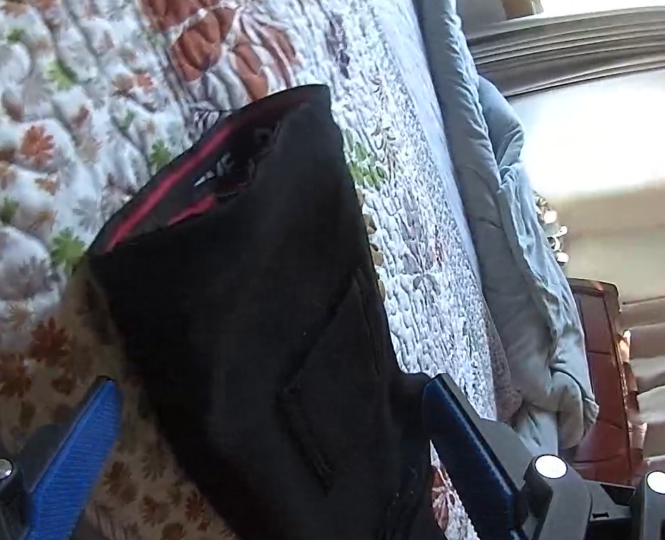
The grey-blue blanket at x=506, y=205 is how far from the camera, in centimeters? (Use 'can't see it' if it's out of view.)
It's 111.2 centimetres away.
what is distance of the reddish wooden headboard to the camera
Use centimeters. (Use 'can't see it' if it's out of view.)
The camera is 152.3 centimetres from the reddish wooden headboard.
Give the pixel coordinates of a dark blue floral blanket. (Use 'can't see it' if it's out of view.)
can't see it
Give me the range from the camera to the point at x=438, y=59. Use centimeters.
Depth: 112.8 centimetres.
